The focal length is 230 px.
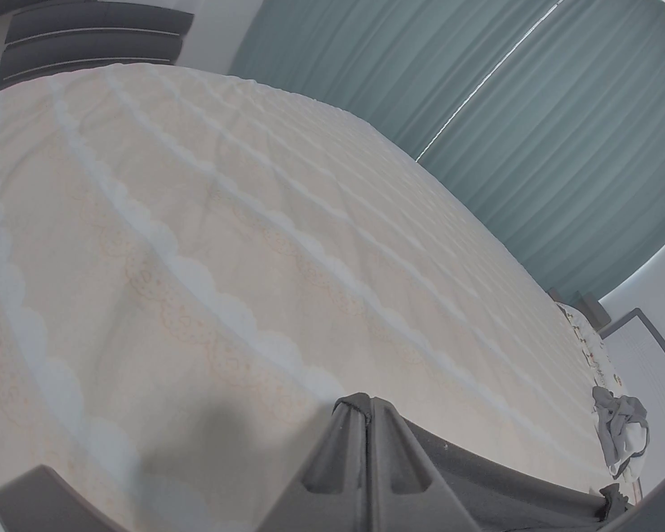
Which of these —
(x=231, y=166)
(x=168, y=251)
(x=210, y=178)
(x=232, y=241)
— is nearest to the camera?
(x=168, y=251)

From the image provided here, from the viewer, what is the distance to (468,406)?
145mm

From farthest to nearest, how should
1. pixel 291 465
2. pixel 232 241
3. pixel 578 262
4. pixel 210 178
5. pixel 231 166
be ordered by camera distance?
pixel 578 262, pixel 231 166, pixel 210 178, pixel 232 241, pixel 291 465

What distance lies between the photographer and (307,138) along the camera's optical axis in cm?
36.0

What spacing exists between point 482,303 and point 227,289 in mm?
325

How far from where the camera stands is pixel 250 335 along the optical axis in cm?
10.9

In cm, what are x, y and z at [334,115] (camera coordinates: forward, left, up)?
(68.9, 0.5, 48.7)

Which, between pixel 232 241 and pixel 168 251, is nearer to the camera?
pixel 168 251

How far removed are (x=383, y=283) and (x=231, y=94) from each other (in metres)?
0.403

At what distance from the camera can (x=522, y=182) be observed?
3.569 feet

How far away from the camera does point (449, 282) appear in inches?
10.71

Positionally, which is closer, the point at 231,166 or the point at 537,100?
the point at 231,166

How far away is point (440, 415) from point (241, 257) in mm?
164

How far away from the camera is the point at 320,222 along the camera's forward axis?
0.207m

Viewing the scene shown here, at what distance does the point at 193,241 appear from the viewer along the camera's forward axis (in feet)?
0.415

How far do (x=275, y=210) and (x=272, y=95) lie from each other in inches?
17.57

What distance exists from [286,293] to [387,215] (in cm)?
21.8

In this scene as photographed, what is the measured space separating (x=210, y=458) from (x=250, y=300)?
3.01 inches

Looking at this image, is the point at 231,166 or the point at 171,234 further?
the point at 231,166

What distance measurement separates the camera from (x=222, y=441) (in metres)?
0.072

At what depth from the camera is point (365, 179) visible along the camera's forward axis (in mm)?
369

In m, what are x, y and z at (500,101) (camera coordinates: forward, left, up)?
(0.963, -0.912, 0.971)

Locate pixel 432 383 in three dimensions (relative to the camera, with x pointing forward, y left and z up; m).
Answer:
(0.145, -0.070, -0.085)
